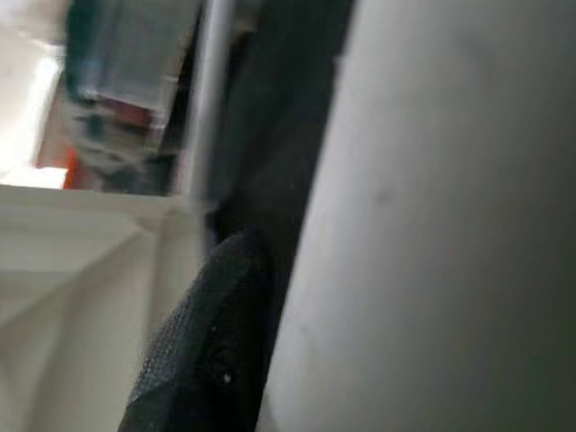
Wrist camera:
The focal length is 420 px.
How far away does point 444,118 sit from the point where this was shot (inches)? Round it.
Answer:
3 inches
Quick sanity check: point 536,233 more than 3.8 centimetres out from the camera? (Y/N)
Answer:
Y
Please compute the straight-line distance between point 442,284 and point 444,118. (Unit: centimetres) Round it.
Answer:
3 centimetres
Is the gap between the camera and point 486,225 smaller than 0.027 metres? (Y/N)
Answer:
N
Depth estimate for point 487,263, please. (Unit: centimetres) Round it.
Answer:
6 centimetres
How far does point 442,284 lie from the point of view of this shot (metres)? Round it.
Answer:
0.07 metres
